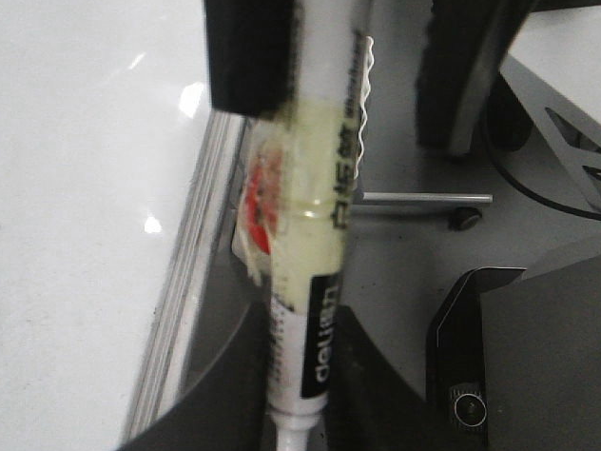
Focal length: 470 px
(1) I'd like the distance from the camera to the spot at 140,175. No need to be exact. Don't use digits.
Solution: Twenty-three centimetres.
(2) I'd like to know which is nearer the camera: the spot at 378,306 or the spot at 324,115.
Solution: The spot at 324,115.
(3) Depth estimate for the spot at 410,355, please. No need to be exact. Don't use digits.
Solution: One hundred two centimetres.
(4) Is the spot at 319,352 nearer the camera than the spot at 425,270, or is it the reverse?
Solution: The spot at 319,352.
